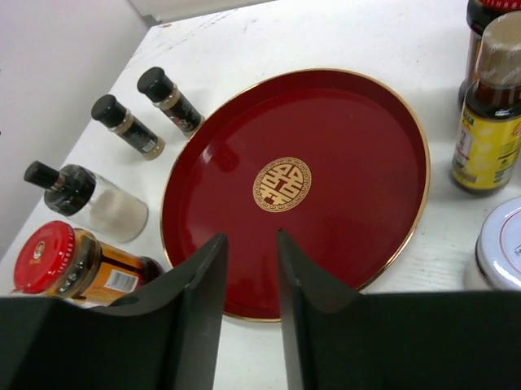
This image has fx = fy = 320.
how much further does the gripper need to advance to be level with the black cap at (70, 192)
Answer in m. 0.150m.
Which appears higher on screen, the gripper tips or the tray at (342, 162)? The tray at (342, 162).
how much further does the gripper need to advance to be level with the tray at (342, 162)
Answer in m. 0.167m.
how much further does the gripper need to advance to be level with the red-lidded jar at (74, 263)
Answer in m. 0.051m.
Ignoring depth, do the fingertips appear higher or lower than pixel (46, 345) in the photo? Higher.
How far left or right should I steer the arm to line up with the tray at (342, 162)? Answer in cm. Right 9.2cm.
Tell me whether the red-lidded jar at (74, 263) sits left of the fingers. Yep.
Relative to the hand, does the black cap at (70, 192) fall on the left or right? Left.
